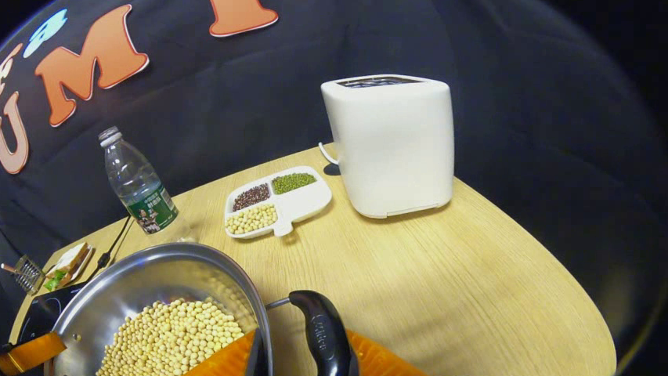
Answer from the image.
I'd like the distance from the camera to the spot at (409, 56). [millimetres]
Close to 531 millimetres.
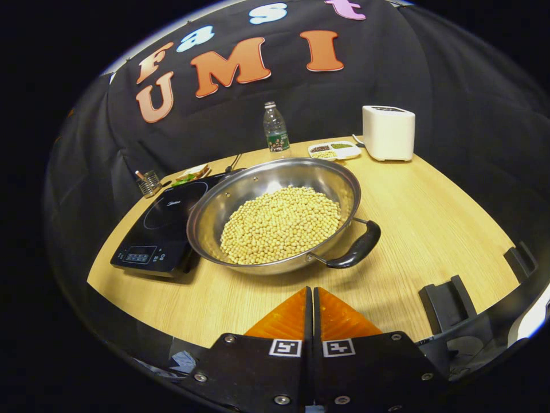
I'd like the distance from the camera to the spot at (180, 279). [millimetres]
Close to 246 millimetres.
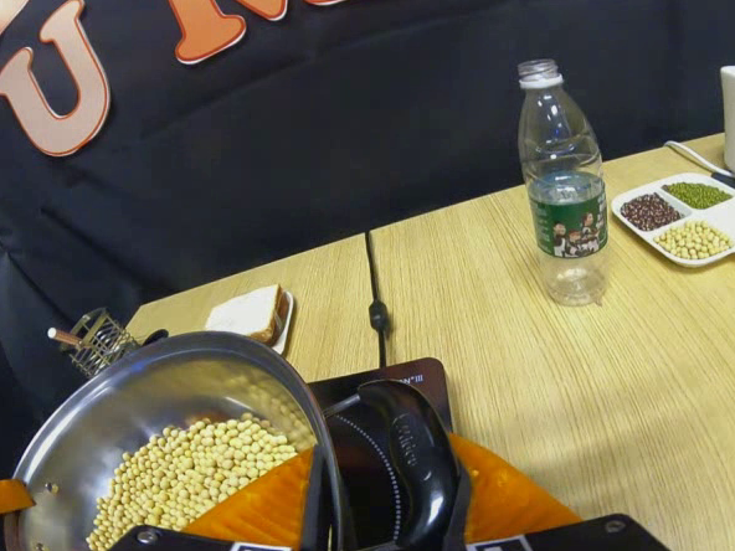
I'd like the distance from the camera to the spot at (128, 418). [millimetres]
Close to 236 millimetres.
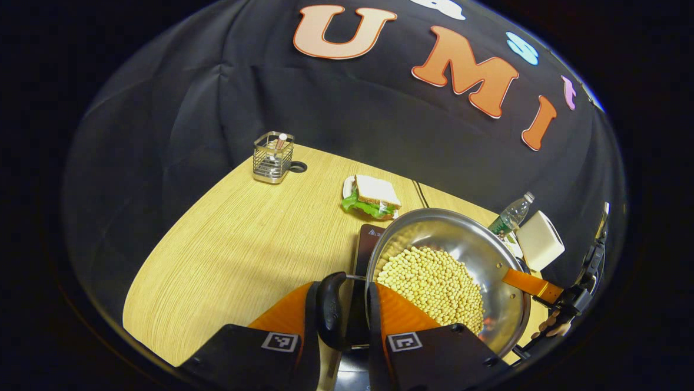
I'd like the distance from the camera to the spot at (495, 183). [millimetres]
Close to 592 millimetres.
